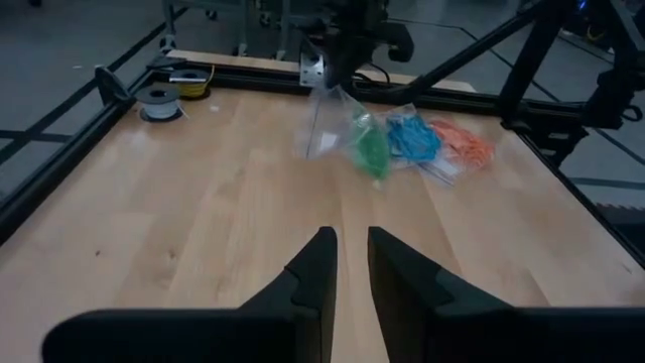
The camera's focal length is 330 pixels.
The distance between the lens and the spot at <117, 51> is 97.7 inches.
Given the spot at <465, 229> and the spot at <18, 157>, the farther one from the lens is the spot at <18, 157>.
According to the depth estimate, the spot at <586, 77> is 137.2 inches from the camera.
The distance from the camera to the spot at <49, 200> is 14.5 inches.
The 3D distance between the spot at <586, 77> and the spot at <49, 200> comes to 180.2 inches.
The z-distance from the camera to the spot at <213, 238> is 14.0 inches.
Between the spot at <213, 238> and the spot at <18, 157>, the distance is 66.0 inches.
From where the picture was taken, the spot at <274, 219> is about 15.3 inches away.
